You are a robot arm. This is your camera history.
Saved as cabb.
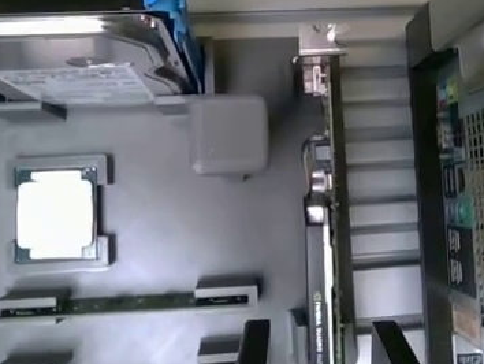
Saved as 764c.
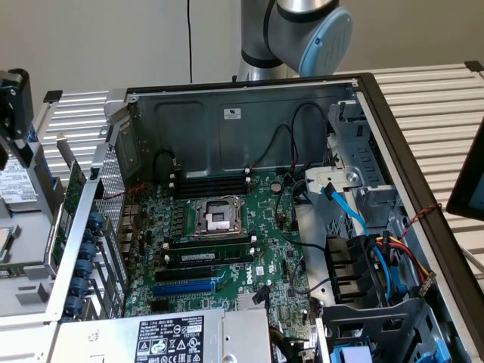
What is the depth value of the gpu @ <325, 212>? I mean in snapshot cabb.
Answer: 0.252m
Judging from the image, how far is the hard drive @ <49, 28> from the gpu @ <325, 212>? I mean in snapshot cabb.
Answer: 0.141m
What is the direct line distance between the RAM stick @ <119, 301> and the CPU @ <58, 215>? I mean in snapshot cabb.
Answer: 0.060m
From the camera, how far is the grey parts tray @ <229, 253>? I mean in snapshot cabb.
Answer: 0.329m
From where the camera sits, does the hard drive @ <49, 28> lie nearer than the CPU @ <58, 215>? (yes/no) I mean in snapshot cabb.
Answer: yes
